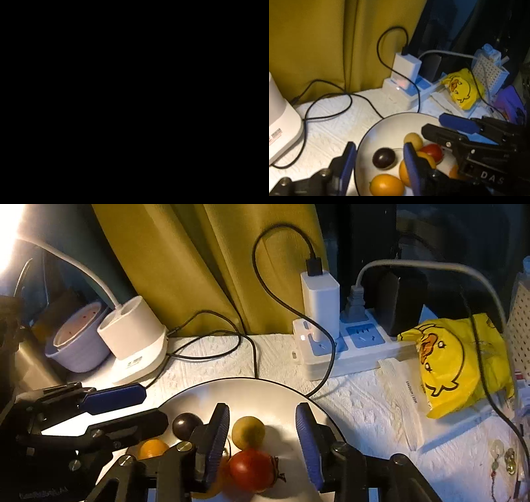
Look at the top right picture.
From this photo, how wide is the dark plum at (x=383, y=158)?
around 28 mm

Which sits in front relative to the camera, the yellow duck packet at (x=462, y=92) or the dark plum at (x=383, y=158)?
the dark plum

